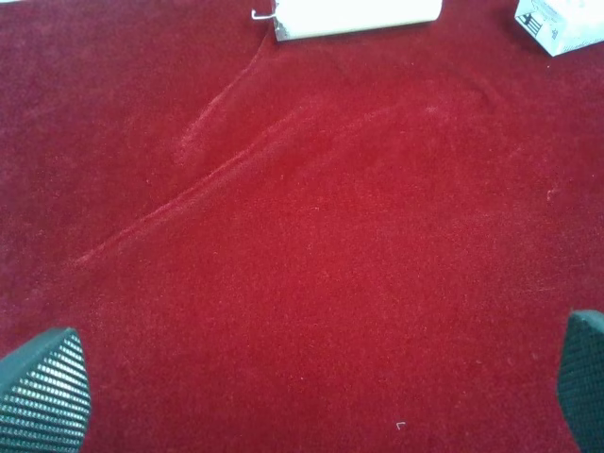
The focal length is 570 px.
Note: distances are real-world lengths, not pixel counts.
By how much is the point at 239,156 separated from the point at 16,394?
0.385m

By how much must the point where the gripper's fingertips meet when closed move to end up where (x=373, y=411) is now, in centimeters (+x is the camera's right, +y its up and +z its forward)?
(3.8, -8.4, 23.4)

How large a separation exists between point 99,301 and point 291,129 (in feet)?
0.677

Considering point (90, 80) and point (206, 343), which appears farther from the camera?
point (90, 80)

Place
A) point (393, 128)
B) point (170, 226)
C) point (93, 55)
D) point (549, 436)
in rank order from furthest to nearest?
point (93, 55) > point (393, 128) > point (170, 226) > point (549, 436)

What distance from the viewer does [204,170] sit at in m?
0.461

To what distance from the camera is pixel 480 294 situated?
0.399 m

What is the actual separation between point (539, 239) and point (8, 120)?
1.440ft

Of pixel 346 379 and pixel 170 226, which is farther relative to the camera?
pixel 170 226

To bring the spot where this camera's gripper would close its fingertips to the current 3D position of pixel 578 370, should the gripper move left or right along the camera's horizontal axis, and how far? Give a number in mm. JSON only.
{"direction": "right", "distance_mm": 49}

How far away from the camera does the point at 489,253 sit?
1.371ft

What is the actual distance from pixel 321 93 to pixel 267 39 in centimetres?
9.0

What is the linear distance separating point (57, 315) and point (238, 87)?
9.74 inches

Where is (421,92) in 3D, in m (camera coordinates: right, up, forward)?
(0.103, 0.119, 0.511)

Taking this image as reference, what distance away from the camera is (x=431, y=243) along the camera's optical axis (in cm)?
42.2

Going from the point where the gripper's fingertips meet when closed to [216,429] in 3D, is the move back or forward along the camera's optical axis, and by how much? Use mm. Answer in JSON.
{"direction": "forward", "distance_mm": 228}

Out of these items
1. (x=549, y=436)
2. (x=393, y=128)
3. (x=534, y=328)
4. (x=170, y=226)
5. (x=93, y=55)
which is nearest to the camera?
(x=549, y=436)

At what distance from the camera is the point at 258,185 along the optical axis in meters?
0.453

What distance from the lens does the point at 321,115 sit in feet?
1.627

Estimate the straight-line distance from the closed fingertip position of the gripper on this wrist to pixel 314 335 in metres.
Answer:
0.265

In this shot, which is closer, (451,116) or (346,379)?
(346,379)

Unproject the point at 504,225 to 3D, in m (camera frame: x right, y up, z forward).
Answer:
(0.149, 0.002, 0.432)

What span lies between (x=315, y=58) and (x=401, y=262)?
0.228m

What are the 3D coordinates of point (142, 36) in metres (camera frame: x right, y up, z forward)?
(-0.156, 0.183, 0.554)

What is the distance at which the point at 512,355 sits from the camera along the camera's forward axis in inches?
14.75

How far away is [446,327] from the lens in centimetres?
38.6

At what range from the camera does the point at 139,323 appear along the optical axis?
0.387 meters
